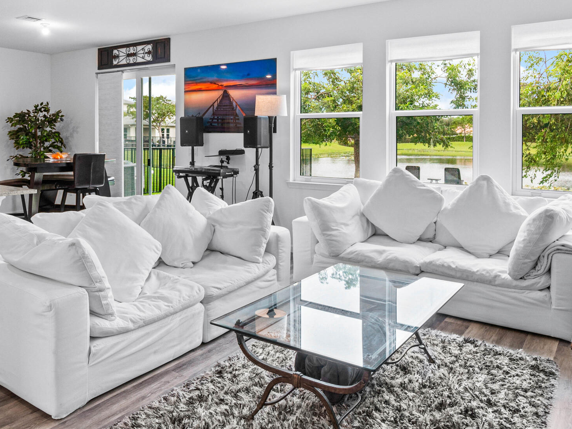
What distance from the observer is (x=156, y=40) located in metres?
6.80

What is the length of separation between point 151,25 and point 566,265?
4.84 meters

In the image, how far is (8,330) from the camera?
94.9 inches

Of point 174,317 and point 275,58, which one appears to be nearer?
point 174,317

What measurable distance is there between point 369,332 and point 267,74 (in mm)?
4141

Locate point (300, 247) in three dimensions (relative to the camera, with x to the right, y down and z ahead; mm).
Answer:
(96, 249, 4453)

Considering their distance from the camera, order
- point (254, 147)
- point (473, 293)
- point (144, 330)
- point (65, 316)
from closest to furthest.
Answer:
point (65, 316) < point (144, 330) < point (473, 293) < point (254, 147)

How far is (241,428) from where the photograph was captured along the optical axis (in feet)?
7.50

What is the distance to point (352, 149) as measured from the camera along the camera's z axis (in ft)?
18.6

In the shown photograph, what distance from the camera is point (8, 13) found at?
5277 mm

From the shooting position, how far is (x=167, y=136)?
7199 mm

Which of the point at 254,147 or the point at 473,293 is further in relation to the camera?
the point at 254,147

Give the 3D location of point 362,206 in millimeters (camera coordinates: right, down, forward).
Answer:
(623, -90, 4626)

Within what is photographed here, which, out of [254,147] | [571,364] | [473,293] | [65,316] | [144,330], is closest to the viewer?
[65,316]

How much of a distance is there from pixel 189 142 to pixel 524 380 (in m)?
4.48

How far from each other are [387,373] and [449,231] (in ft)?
5.78

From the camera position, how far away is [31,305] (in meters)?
2.26

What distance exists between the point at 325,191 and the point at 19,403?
3.84 meters

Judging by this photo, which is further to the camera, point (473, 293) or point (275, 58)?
point (275, 58)

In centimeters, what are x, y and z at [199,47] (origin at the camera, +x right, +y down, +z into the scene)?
(-109, -210, 643)

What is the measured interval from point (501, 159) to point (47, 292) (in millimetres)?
3927

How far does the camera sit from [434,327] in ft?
11.7

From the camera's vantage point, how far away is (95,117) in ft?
25.4
